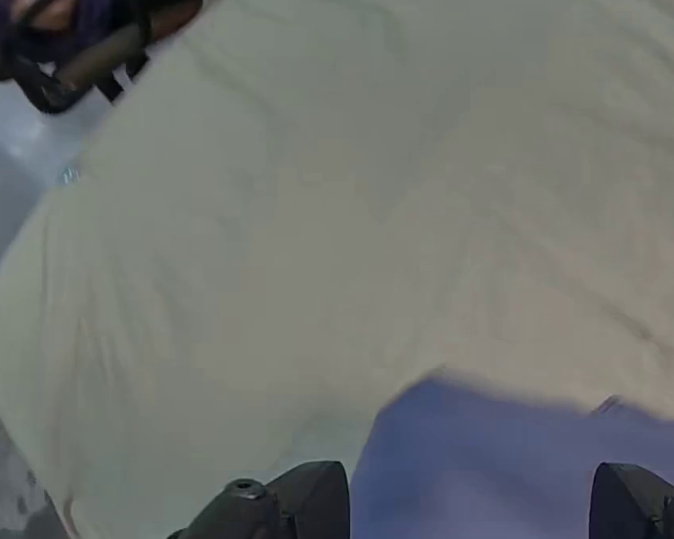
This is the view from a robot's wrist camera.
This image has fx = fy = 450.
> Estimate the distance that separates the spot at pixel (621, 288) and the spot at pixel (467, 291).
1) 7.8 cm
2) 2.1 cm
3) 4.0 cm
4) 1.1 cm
1
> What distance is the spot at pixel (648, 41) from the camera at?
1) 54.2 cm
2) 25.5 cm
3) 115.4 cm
2
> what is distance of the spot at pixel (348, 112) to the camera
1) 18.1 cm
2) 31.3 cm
2
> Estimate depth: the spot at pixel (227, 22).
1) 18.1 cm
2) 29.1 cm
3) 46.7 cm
3
